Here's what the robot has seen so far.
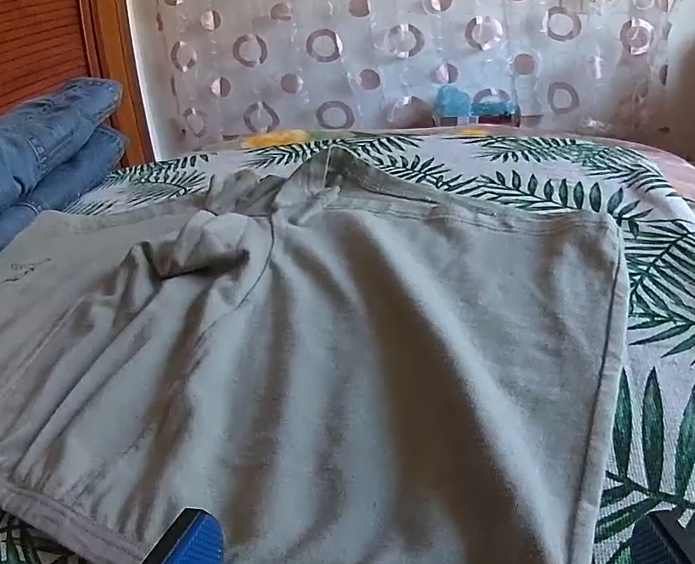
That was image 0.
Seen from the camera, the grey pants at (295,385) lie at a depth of 21 centimeters.
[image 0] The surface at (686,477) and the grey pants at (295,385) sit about 15 centimeters from each other.
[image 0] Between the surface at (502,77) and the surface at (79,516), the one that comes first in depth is the surface at (79,516).
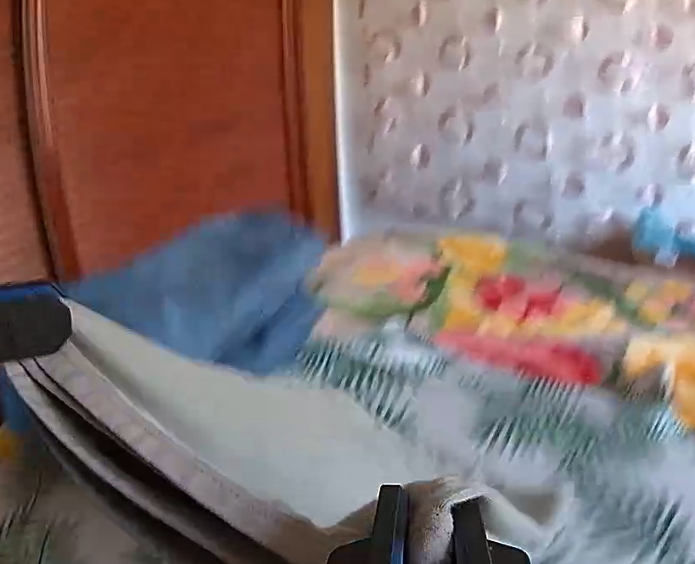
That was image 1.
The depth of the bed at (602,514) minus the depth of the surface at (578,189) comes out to -183 centimeters.
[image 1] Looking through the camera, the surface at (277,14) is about 138 centimeters away.
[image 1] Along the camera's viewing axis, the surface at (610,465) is 40 centimeters out.
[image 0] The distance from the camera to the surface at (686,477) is 16 centimeters.
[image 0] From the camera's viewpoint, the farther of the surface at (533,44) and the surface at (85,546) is the surface at (533,44).
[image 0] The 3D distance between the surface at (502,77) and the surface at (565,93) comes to 26 centimeters.
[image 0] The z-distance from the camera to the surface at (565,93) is 213 centimeters.
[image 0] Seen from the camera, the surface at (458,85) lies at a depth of 226 centimeters.
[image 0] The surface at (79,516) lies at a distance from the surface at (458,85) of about 235 centimeters.
